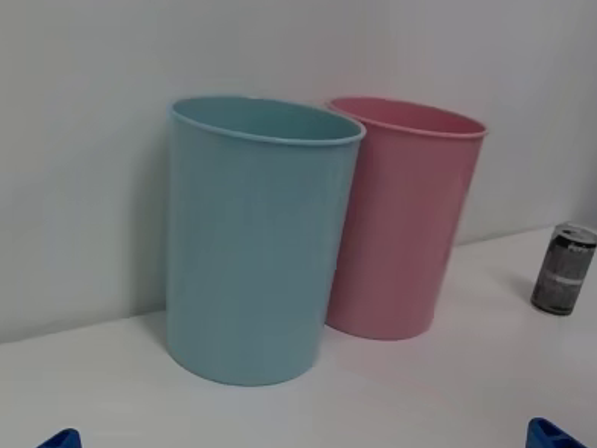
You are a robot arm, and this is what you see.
<question>To hide the can seen at x=562, y=275, which half of the photo should you cover, the right or left?</question>
<answer>Right</answer>
<question>Panning which way, left or right, would be a mistake if you want the can seen at x=562, y=275 centred in the shot?</question>
<answer>Left</answer>
<question>To bring the pink bin seen at x=411, y=180 to the middle of the view, should the image content be dragged right or left?</question>
<answer>Left</answer>
<question>Would it be a mistake to say the can seen at x=562, y=275 is smaller than the light blue bin seen at x=258, y=217?</question>
<answer>No</answer>
<question>Should I tell someone to clear more table space for the can seen at x=562, y=275 than for the light blue bin seen at x=258, y=217?</question>
<answer>No</answer>
